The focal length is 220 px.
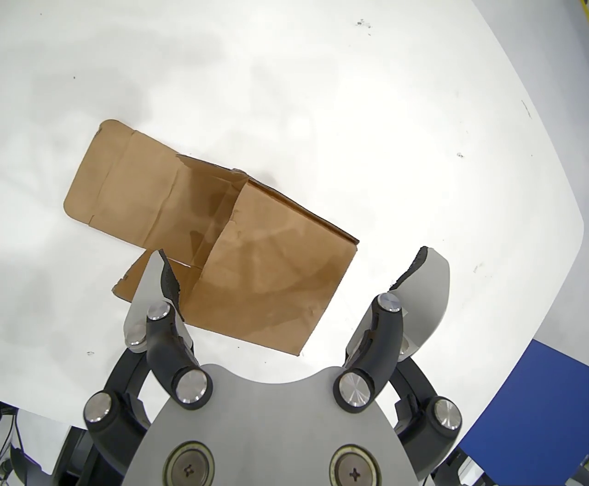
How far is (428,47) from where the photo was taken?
20.7 centimetres

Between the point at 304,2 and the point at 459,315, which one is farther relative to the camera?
the point at 459,315

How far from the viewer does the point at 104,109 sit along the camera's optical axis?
15.1cm

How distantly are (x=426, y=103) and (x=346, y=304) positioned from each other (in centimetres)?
23.5

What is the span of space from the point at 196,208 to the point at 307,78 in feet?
0.480

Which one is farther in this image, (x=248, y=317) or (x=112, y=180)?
(x=112, y=180)

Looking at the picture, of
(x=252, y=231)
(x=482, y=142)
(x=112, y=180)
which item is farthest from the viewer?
(x=482, y=142)

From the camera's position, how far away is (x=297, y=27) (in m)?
0.173

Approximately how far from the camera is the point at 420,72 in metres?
0.211

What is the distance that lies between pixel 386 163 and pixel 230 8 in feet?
0.619

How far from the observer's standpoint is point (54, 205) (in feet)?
0.512

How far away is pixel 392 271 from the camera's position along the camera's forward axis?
0.255 meters

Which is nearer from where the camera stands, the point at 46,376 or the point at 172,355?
the point at 172,355

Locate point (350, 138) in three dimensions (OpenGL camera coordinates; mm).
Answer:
(66, 97, -207)

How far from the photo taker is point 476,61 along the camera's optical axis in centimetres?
22.4

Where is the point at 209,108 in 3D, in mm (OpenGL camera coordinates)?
(-56, 102, -169)

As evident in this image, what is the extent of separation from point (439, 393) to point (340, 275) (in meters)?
0.368

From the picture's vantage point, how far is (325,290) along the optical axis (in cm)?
13.9

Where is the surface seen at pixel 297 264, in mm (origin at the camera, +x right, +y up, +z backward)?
(9, -15, -130)

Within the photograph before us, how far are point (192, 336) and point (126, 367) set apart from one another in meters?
0.143

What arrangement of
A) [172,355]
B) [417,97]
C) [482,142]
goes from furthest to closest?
[482,142] > [417,97] > [172,355]

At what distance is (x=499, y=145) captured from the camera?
10.18 inches

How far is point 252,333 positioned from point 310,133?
0.170 m
